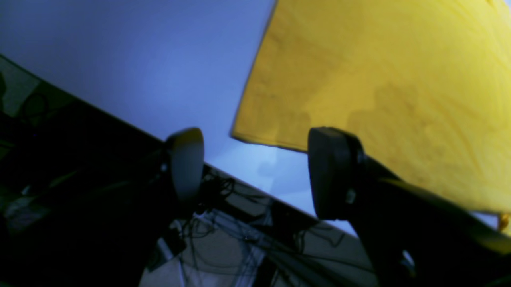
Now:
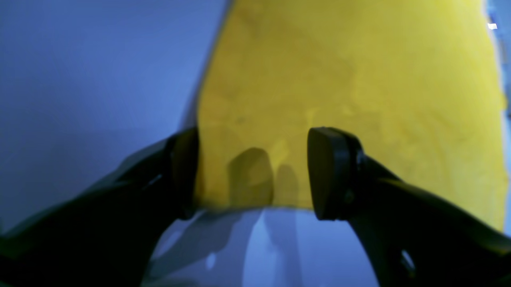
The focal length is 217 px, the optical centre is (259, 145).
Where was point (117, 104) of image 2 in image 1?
[208, 91]
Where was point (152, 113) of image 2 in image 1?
[223, 95]
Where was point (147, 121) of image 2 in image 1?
[220, 99]
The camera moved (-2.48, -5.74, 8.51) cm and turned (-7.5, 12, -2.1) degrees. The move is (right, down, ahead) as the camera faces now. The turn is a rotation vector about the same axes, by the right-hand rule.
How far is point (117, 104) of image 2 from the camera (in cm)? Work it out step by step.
Same point in image 1: (208, 91)
Lens distortion: small
With the camera's turn undone = (208, 91) rotated by (7.5, -12, 2.1) degrees = (156, 51)
Shift in y = 51 − 104 = -53 px
Pixels from centre = 51 − 145 = -94 px
Depth = (focal length × move down − pixels from centre × move ahead) ÷ shift = (217 × (-5.74) − (-94) × 8.51) ÷ (-53) = (-1245.58 − (-799.94)) ÷ (-53) = -445.64 ÷ (-53) = 8.4 cm
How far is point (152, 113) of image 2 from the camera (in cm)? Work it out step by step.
Same point in image 1: (223, 95)
Lens distortion: small
With the camera's turn undone = (223, 95) rotated by (7.5, -12, 2.1) degrees = (174, 57)
Shift in y = 57 − 113 = -56 px
Pixels from centre = 57 − 145 = -88 px
Depth = (focal length × move down − pixels from centre × move ahead) ÷ shift = (217 × (-5.74) − (-88) × 8.51) ÷ (-56) = (-1245.58 − (-748.88)) ÷ (-56) = -496.7 ÷ (-56) = 8.9 cm
